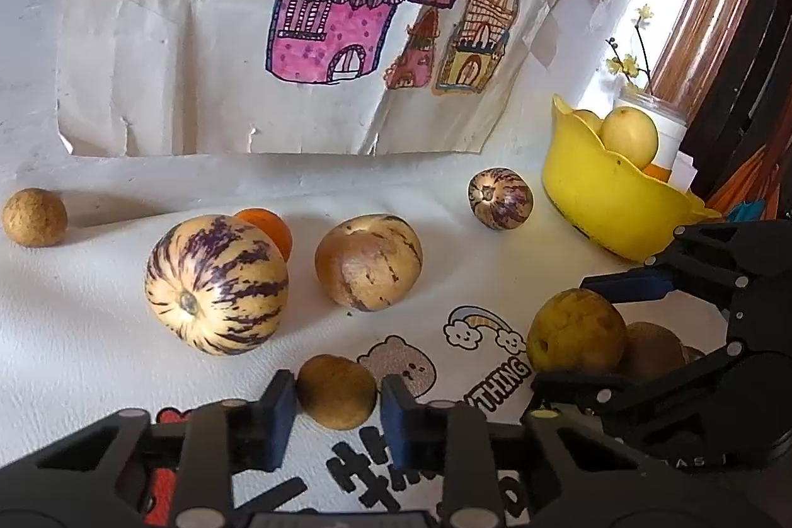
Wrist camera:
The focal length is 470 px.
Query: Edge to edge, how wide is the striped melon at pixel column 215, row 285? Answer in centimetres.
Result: 5 cm.
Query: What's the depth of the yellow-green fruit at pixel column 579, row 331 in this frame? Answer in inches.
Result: 8 in.
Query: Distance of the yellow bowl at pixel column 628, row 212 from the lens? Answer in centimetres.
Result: 37 cm.
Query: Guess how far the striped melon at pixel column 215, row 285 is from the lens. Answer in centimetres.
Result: 15 cm.
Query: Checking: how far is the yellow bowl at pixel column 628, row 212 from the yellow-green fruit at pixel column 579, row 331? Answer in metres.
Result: 0.24 m.
